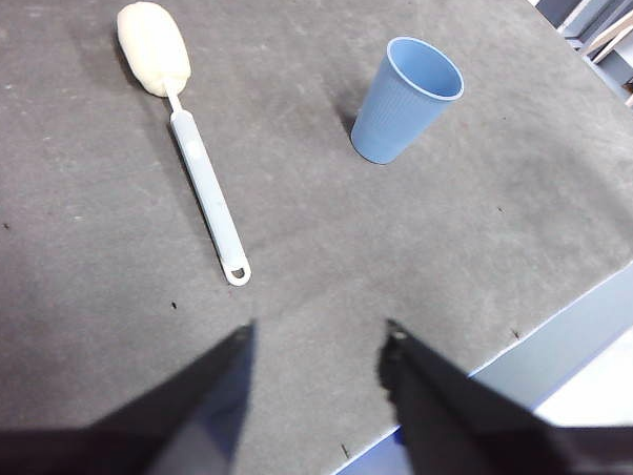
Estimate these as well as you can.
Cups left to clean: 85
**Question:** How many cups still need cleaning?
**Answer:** 85 cups

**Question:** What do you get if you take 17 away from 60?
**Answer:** Taking 17 away from 60 leaves 43.

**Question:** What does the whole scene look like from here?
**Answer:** A worn, dark grey tabletop fills most of the view, with a blue cup standing towards the upper right and a white-handled, sponge-like brush lying towards the upper left. Two blurry dark gripper fingers reach in from the bottom. A pale area lies beyond the table's edge at the lower right, and part of the background shows in the top right corner.

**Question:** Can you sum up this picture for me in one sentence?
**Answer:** A blue cup and a white-handled tool with a pale, rounded sponge-like head sit apart on a dark grey surface, with blurry dark gripper fingers at the bottom.

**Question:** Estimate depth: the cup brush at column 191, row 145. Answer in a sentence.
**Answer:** By my estimate, the cup brush at column 191, row 145 is 406 mm from the camera.

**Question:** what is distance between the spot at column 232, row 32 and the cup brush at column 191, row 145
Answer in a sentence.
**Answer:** From the spot at column 232, row 32 to the cup brush at column 191, row 145 it is 208 mm.

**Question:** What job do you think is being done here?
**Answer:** It may be picking up the brush to clean the cup, though nothing is being held yet.

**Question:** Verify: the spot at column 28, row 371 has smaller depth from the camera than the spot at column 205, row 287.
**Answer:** yep

